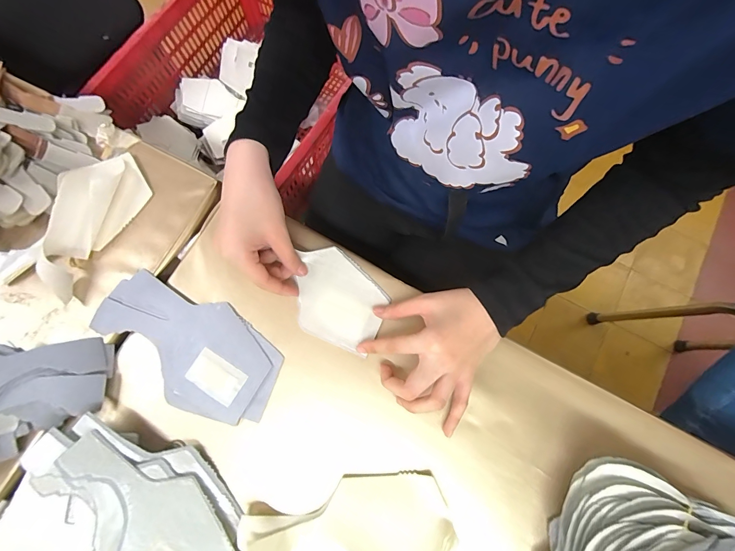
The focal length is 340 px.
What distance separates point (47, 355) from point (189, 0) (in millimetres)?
732

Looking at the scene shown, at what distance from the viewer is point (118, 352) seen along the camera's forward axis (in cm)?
35.9

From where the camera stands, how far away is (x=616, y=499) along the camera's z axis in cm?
29.2

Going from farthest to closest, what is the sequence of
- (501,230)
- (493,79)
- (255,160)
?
1. (501,230)
2. (255,160)
3. (493,79)

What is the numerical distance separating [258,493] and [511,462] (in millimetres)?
246

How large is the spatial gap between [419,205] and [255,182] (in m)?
0.199

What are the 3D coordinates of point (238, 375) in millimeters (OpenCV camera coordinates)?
(-129, 100, 342)

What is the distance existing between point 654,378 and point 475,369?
975 millimetres

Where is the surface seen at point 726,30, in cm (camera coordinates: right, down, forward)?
(16.4, -11.2, 15.6)

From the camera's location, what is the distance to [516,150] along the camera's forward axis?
255mm

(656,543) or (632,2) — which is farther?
(656,543)

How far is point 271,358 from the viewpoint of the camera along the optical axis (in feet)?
1.160

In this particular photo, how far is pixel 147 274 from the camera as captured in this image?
0.369 m

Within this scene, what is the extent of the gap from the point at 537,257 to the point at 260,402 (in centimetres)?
30.6

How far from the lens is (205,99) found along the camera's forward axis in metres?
0.764

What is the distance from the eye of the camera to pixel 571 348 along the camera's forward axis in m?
1.031

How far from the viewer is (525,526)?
315 mm

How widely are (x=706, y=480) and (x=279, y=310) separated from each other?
44.4cm

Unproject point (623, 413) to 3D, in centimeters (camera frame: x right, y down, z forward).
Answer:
(25.7, 13.8, 34.4)

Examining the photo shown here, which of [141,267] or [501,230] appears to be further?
[501,230]

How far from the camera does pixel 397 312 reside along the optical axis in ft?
1.142

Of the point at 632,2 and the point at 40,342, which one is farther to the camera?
the point at 40,342

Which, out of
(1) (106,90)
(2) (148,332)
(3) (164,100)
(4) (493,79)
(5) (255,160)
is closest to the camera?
(4) (493,79)
